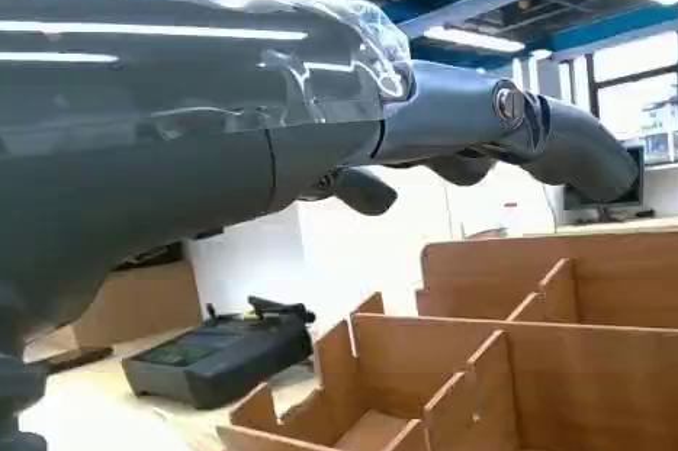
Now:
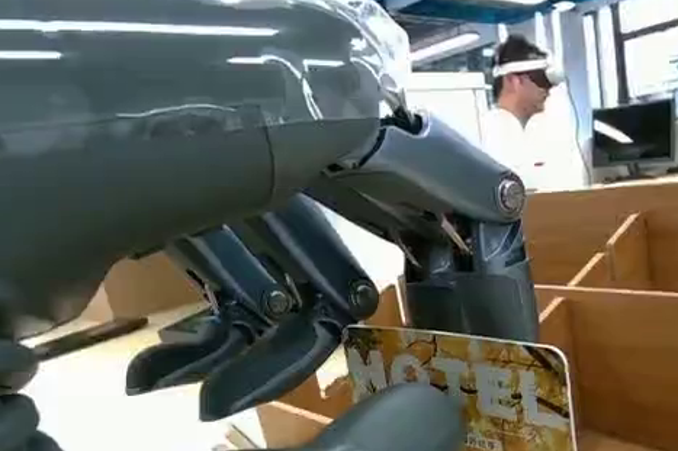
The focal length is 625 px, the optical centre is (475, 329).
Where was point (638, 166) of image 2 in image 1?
[607, 209]
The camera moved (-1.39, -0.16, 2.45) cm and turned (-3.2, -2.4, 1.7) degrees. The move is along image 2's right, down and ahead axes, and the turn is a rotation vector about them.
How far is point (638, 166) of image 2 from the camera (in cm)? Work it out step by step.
In image 1: (607, 209)
Lens distortion: small
Corrected for the turn = (607, 209) rotated by (3.2, 2.4, -1.7) degrees = (632, 167)
Parallax in x = 632 - 638 = -6 px, too small to triangulate
Depth by eye ≈ 302.5 cm
